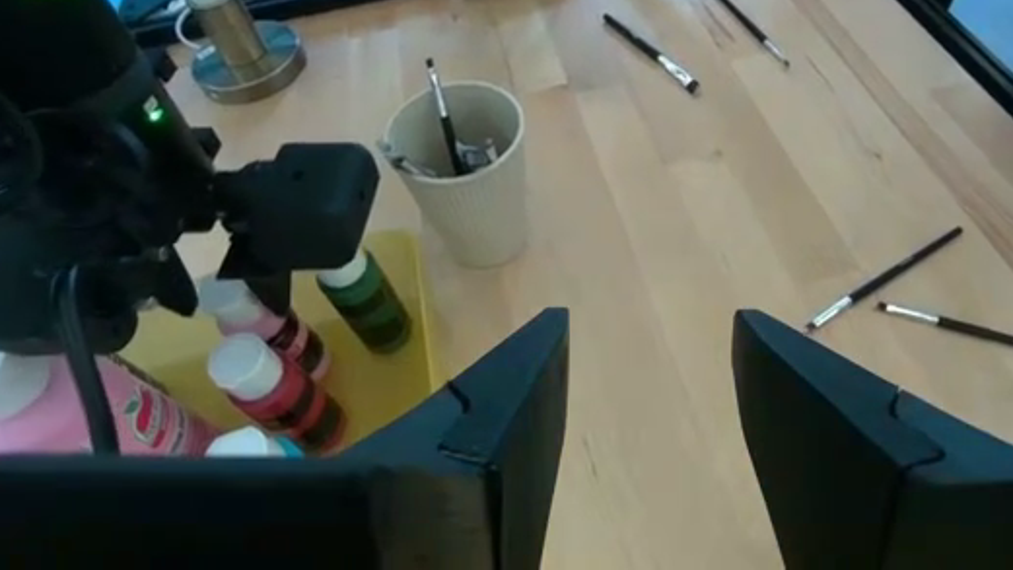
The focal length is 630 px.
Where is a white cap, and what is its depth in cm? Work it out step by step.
Location: (245, 366)
Edges: (222, 344), (270, 392)
Apparent size = √((270 - 222)² + (392 - 344)²) = 68 px
Physical size ≈ 3.3 cm
Distance = focal length · physical size / apparent size = 630 · 3.3 / 68 = 30.6 cm
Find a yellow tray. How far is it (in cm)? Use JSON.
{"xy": [380, 384], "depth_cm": 39.2}
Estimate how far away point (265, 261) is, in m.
0.27
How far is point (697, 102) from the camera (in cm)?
52.8
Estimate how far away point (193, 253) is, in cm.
46.3
